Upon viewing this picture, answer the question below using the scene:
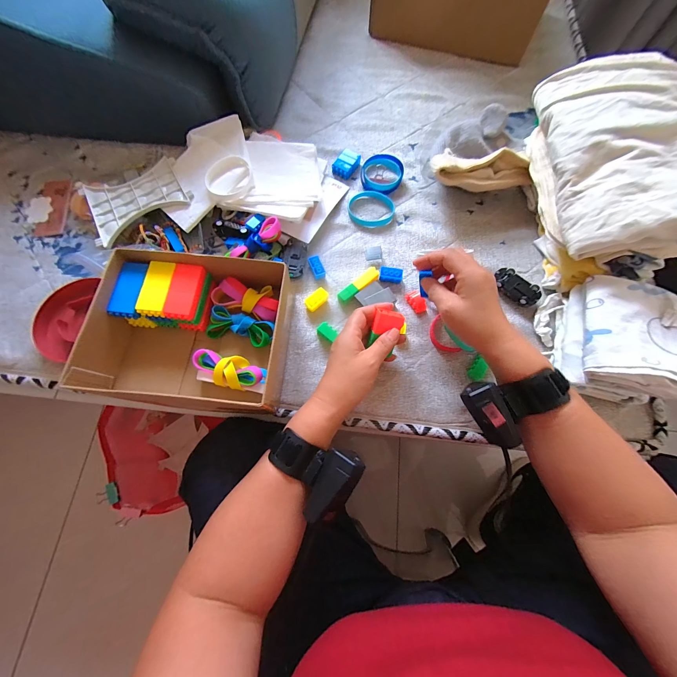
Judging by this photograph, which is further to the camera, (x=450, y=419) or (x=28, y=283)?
(x=28, y=283)

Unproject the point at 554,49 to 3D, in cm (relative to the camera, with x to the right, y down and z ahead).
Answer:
(45.3, -60.5, 61.3)

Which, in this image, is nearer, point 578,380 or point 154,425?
point 578,380

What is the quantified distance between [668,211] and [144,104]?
0.682m

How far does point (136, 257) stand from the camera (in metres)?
0.357

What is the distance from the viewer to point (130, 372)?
367mm

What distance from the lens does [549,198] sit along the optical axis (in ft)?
1.263

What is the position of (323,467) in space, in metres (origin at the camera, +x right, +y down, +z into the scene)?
(-0.015, 0.125, 0.285)

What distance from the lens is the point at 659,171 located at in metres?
0.306

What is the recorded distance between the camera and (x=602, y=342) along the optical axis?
31.4 centimetres

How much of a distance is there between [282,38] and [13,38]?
0.364 m

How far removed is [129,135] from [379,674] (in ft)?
2.489

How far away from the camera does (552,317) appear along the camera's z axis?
0.408 metres

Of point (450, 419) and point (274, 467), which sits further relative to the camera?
point (450, 419)

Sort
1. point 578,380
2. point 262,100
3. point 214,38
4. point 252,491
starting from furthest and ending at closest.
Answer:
point 262,100 > point 214,38 > point 578,380 > point 252,491

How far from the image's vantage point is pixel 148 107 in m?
0.450

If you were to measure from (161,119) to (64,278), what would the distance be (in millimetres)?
288

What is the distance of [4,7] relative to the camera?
38.9 cm

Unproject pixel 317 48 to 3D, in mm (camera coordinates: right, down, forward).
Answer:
(-44, -602, 609)

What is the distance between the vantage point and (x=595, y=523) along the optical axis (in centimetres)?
26.7

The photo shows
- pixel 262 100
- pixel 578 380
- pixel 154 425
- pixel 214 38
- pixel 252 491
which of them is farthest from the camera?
pixel 154 425

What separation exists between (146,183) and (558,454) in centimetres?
62.9

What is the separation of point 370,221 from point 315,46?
46.2 centimetres
